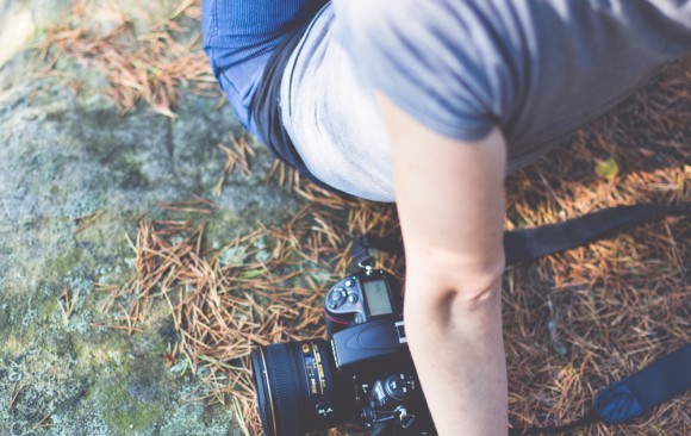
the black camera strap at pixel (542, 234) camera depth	0.957 meters
